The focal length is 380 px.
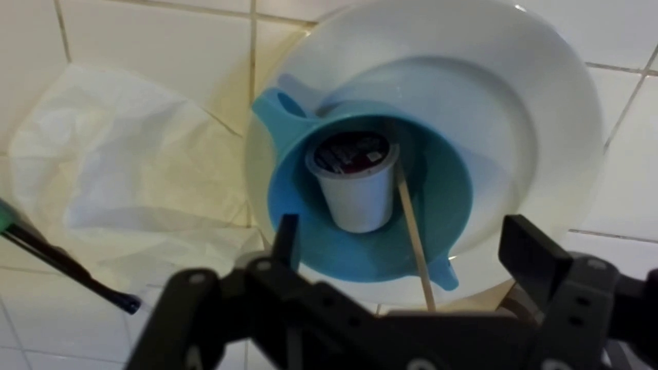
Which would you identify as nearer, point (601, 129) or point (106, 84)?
point (601, 129)

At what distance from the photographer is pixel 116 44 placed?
22.0 centimetres

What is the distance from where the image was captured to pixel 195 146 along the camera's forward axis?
9.73 inches

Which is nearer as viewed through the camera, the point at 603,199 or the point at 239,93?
the point at 239,93

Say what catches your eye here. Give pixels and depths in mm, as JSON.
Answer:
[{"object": "small white pod", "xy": [360, 200], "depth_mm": 195}, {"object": "thin wooden stick", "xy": [412, 231], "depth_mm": 197}, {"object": "cup", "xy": [350, 257], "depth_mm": 209}]

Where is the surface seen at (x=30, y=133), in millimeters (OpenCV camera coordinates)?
(-189, -33, 238)

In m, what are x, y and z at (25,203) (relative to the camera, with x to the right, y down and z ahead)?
(-0.219, 0.012, 0.272)

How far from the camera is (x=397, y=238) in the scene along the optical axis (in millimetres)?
212

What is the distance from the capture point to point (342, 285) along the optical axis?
28.3 centimetres

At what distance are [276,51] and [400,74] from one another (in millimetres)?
72

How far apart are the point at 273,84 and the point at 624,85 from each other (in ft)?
0.653

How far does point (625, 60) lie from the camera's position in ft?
0.686

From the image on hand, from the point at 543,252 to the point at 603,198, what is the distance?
0.547 feet

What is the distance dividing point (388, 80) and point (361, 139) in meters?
0.037

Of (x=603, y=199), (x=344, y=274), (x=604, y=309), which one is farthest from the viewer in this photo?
(x=603, y=199)

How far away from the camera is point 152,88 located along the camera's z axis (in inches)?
9.03

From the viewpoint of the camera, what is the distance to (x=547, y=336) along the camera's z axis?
3.03 inches

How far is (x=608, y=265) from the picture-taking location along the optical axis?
115mm
